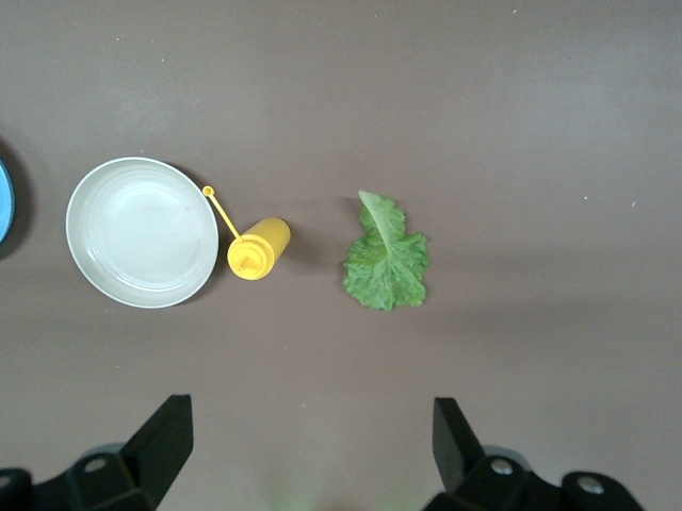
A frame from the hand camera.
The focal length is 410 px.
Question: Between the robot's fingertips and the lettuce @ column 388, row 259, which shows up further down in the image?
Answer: the robot's fingertips

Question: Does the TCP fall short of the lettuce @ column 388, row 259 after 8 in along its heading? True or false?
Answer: true

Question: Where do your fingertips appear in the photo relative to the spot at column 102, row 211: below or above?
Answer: below

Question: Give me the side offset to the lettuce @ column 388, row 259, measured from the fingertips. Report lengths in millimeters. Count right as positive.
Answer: +72

